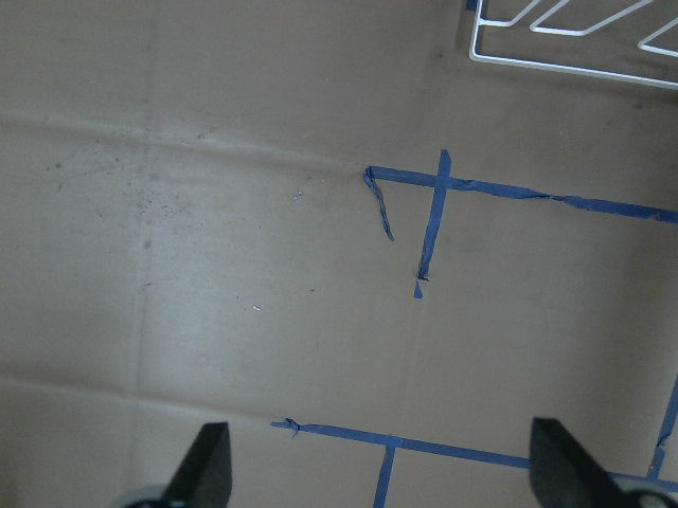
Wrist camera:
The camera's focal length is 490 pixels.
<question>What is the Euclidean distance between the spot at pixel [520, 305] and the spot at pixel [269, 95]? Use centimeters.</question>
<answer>27.9</answer>
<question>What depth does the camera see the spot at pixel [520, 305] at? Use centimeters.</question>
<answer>42.6</answer>
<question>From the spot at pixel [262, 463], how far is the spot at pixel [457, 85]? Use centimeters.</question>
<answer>38.4</answer>
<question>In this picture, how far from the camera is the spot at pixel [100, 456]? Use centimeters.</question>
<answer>47.5</answer>
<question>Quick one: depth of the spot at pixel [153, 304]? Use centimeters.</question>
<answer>44.3</answer>
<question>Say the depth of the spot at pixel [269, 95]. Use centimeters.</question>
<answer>40.5</answer>
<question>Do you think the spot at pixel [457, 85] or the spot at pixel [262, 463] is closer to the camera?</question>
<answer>spot at pixel [457, 85]</answer>
